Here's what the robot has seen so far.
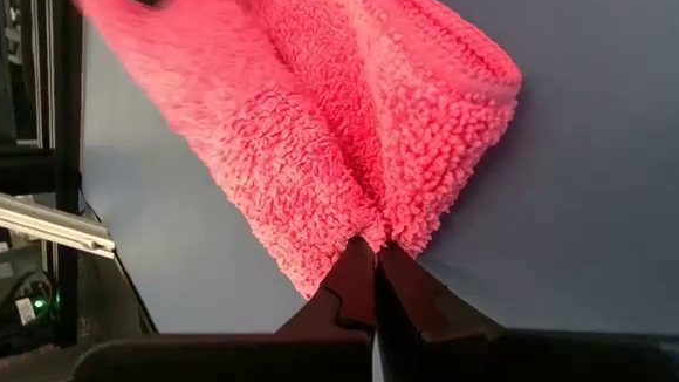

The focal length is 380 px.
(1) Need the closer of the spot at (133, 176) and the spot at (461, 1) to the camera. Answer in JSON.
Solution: {"answer": "spot at (461, 1)"}
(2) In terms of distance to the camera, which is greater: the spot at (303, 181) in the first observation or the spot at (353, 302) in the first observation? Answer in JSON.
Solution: {"answer": "spot at (303, 181) in the first observation"}
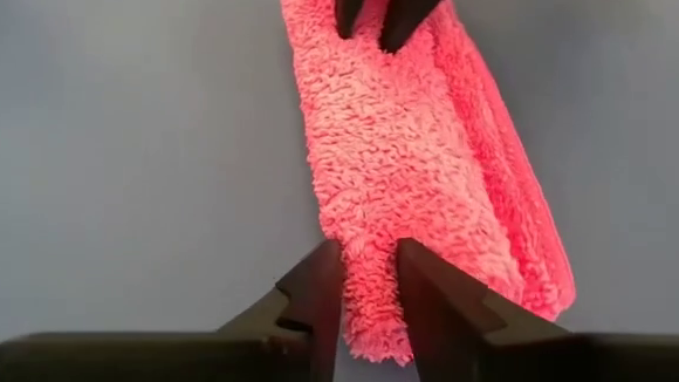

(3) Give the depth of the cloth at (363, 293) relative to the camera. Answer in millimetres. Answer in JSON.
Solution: {"answer_mm": 106}
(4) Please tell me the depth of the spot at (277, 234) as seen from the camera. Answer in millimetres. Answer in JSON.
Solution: {"answer_mm": 132}
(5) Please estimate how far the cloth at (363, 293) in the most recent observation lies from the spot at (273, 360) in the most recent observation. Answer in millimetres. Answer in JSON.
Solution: {"answer_mm": 72}
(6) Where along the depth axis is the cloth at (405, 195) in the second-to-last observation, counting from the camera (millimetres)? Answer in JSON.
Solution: {"answer_mm": 110}
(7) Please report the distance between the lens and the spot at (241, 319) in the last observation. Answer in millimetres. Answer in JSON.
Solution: {"answer_mm": 62}
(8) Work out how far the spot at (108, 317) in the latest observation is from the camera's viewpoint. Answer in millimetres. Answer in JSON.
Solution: {"answer_mm": 126}
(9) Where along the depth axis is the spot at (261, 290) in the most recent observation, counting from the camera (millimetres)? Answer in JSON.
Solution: {"answer_mm": 124}
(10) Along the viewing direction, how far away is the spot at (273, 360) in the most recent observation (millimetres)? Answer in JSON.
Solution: {"answer_mm": 36}
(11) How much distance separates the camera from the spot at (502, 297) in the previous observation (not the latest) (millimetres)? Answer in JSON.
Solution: {"answer_mm": 103}
